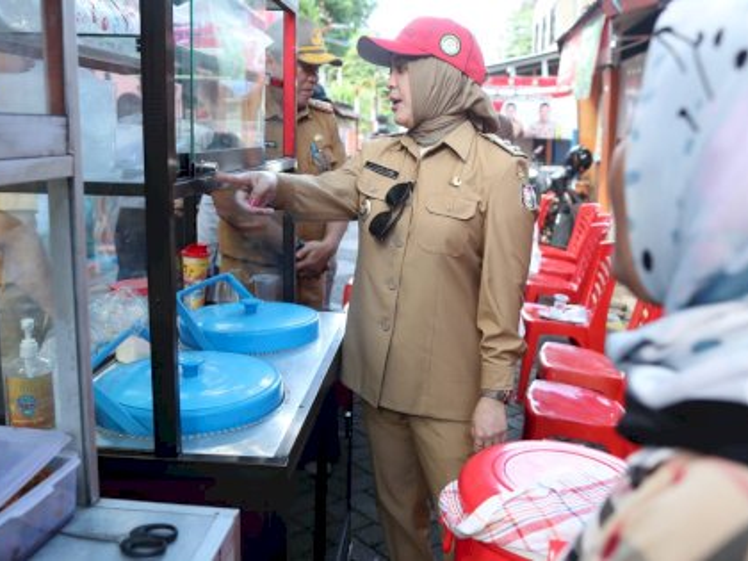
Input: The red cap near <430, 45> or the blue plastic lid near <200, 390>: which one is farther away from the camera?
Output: red cap
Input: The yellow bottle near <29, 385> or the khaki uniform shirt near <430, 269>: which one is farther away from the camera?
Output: khaki uniform shirt
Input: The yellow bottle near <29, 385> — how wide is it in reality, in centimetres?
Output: 7.8
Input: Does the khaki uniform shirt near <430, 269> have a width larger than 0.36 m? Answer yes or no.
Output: Yes
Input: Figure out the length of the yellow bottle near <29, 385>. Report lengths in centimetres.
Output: 18.5
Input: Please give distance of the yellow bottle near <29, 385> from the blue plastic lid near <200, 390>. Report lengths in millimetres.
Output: 299
